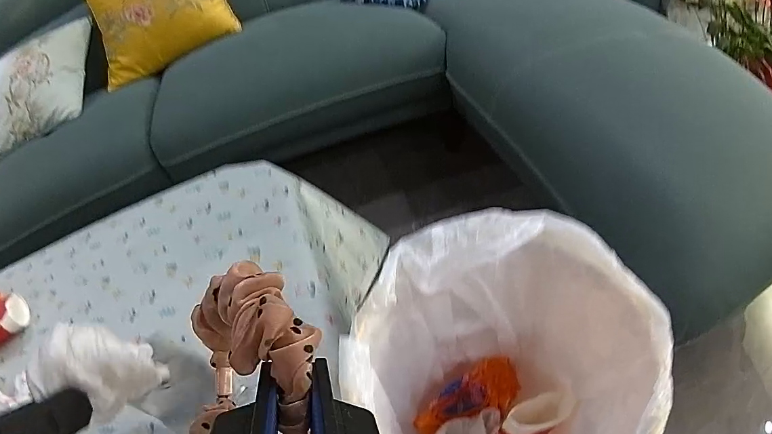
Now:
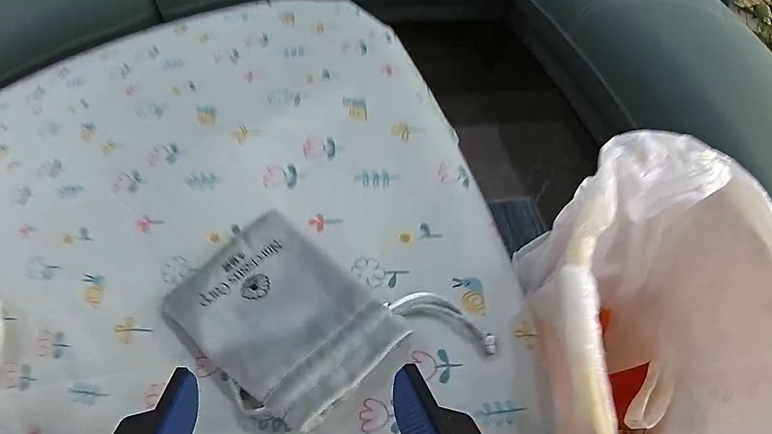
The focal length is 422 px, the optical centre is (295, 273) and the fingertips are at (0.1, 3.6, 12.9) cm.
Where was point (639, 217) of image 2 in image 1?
[436, 289]
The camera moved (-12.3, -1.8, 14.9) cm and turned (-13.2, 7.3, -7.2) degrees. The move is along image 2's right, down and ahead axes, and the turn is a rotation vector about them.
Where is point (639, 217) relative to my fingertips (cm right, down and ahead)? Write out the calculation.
Match in image 1: (436, 289)
Lens distortion: too large to triangulate
Estimated depth ≈ 17.7 cm
Right of the camera ≈ 19.4 cm
Down from the camera ≈ -3.1 cm
From the fingertips = (right, down, depth) - fingertips = (19.4, -3.1, 17.7) - (0.1, 3.6, 12.9) = (19.3, -6.7, 4.8) cm
Would the fingertips close on that exact spot? no
